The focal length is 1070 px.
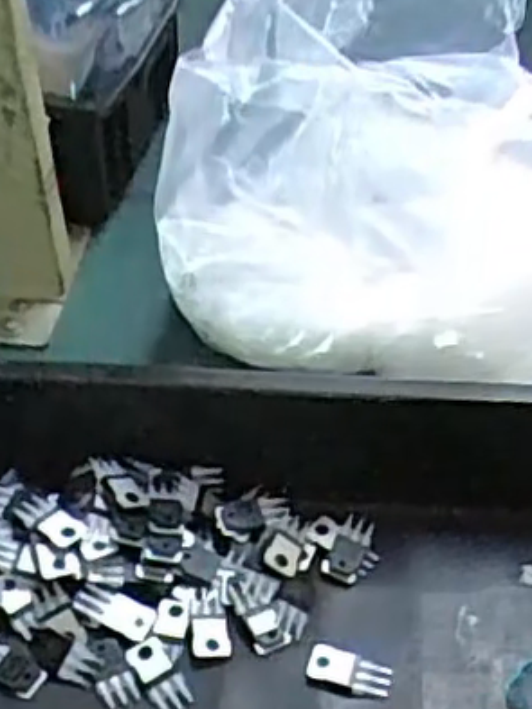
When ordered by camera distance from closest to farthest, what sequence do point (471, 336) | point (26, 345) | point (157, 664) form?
point (157, 664), point (471, 336), point (26, 345)

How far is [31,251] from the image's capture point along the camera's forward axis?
639 millimetres

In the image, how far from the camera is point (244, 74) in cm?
43.6

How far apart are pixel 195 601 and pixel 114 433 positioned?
0.09 meters

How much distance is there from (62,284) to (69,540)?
0.744 feet

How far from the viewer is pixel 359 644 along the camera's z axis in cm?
44.8

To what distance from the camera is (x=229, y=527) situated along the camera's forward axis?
0.48m

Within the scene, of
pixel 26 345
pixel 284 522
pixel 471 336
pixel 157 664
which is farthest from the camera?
pixel 26 345

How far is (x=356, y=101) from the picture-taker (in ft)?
1.44

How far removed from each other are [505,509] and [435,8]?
26.6 centimetres

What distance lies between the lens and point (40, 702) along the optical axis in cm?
43.1

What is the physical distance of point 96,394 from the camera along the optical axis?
1.575ft

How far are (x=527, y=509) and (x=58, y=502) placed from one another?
21.8 centimetres

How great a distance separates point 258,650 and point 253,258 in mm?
177

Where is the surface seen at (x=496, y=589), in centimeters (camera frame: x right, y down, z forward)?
(10.5, 10.6, 47.5)

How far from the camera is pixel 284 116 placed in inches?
17.23

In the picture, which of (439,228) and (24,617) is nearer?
(24,617)

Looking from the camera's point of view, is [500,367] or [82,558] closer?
[82,558]

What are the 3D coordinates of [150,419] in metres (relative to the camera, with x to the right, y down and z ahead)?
(-0.052, 0.029, 0.484)

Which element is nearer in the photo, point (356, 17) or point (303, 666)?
point (303, 666)

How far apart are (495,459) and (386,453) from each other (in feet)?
0.16

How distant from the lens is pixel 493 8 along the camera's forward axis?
56.5 cm

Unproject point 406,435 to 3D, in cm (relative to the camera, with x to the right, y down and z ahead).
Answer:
(6.4, 3.7, 48.3)
